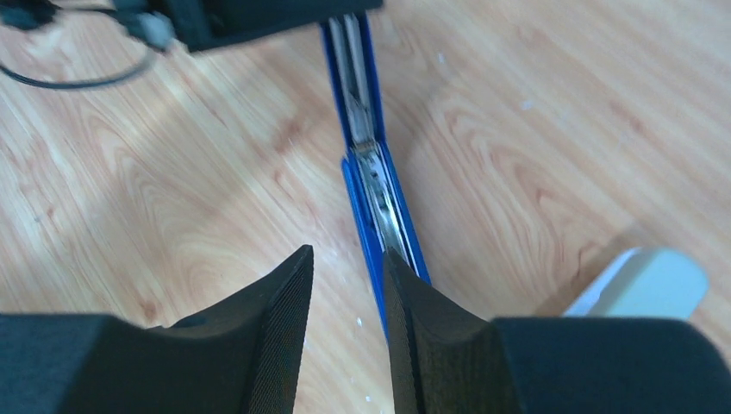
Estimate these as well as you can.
(1) Does the TCP fall short of the blue stapler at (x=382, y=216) after 4.2 inches along its heading? Format: JSON
Solution: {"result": false}
(2) am i left of the blue stapler
Format: JSON
Solution: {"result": true}
